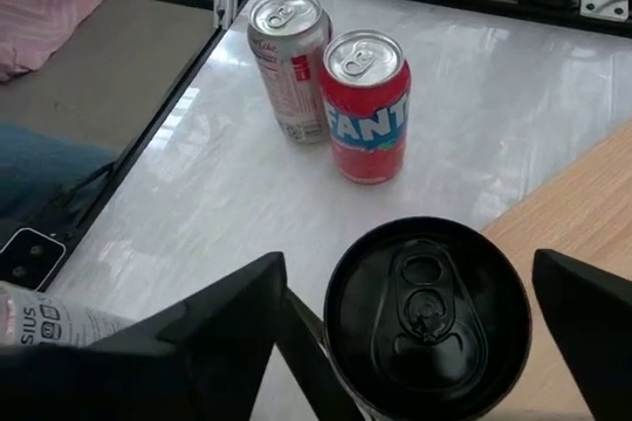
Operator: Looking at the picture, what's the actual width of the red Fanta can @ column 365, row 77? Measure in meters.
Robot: 0.059 m
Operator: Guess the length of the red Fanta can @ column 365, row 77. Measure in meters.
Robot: 0.122 m
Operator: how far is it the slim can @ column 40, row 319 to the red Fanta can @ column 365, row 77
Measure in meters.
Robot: 0.211 m
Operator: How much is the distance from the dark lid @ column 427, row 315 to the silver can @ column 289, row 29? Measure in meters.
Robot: 0.238 m
